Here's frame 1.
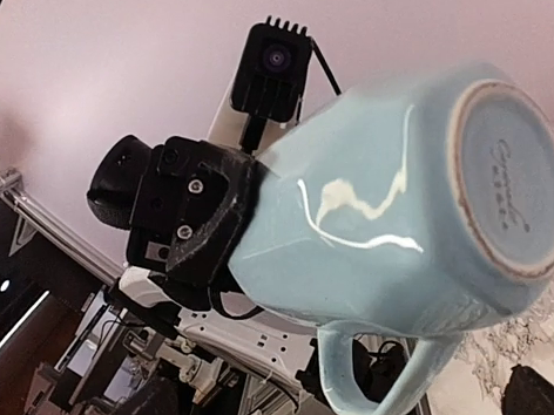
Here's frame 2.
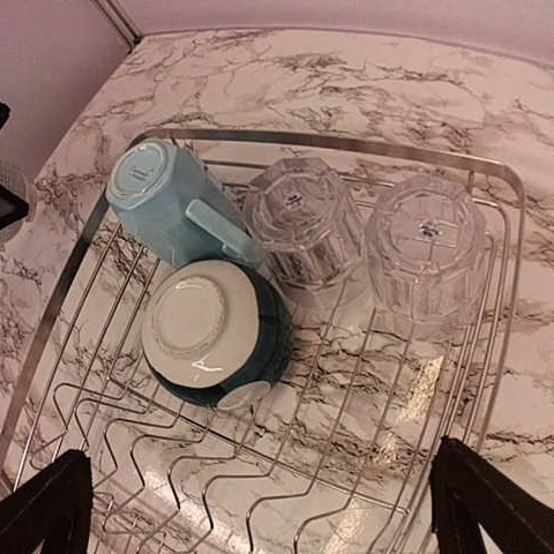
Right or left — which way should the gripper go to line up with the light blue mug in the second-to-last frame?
Right.
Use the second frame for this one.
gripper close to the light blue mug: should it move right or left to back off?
Right.
